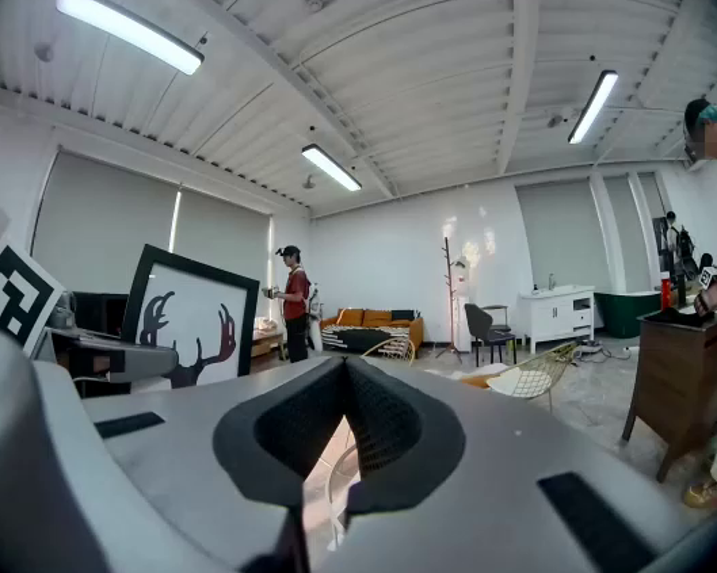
Would you say point (466,168) is behind point (256,87), depth-wise, from the camera's view?
Options: Yes | No
=> Yes
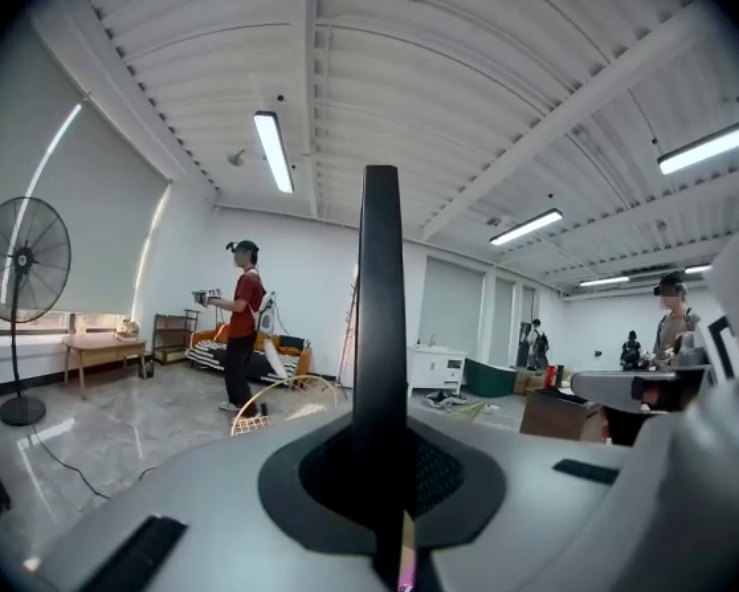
Would you say point (307,322) is behind point (514,317), depth-wise, from the camera's view?
Options: Yes | No
=> No
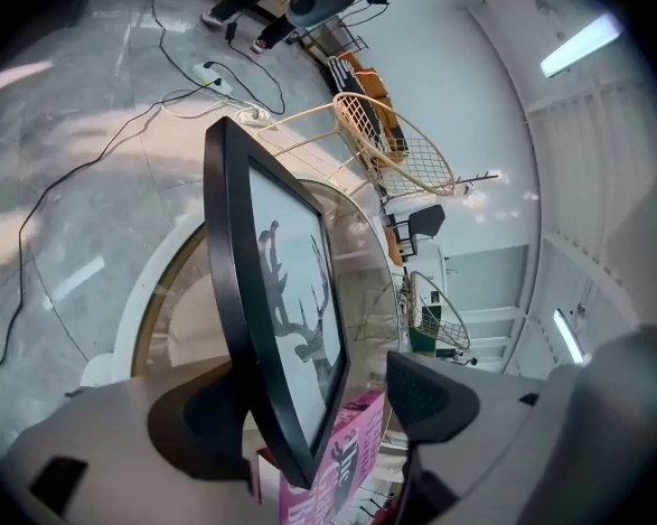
Would you say point (458,302) is behind point (439,171), depth-wise, from the camera's view?
Options: No | Yes
=> Yes
